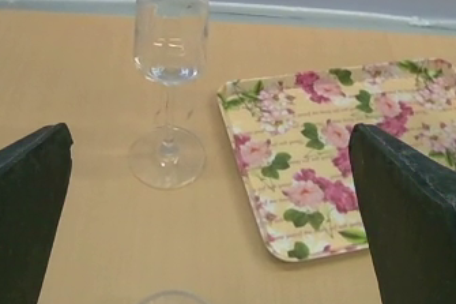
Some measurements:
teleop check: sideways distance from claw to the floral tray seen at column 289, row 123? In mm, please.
Right by 68 millimetres

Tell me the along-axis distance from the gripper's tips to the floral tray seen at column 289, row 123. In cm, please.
23.4 centimetres

